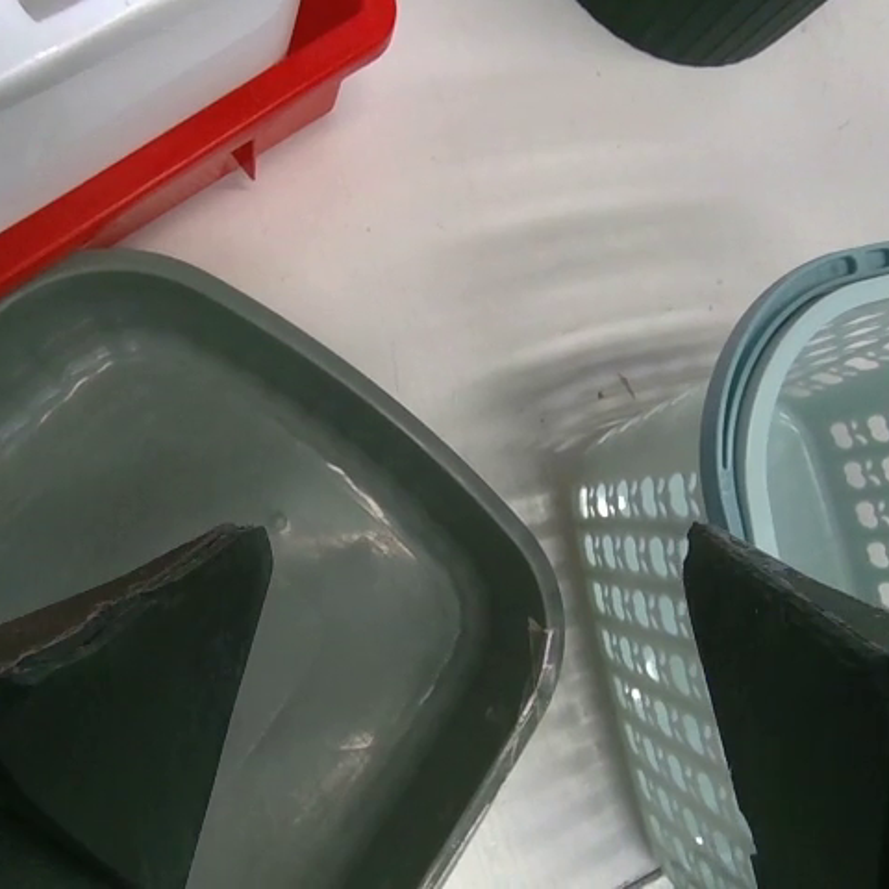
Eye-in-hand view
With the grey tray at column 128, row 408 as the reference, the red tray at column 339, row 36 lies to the right in the picture.
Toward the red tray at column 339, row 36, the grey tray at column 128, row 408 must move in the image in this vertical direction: up.
